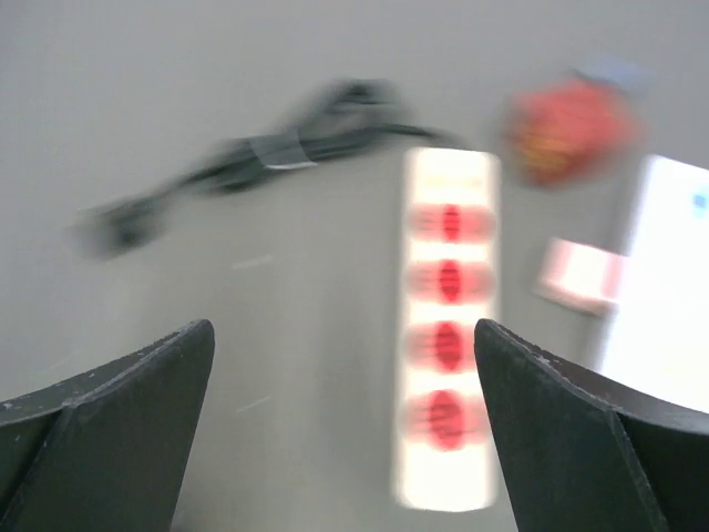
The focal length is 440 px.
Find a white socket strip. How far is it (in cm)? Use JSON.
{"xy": [444, 448], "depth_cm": 25.3}
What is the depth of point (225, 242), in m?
0.345
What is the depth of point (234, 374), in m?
0.305
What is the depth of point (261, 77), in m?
0.413
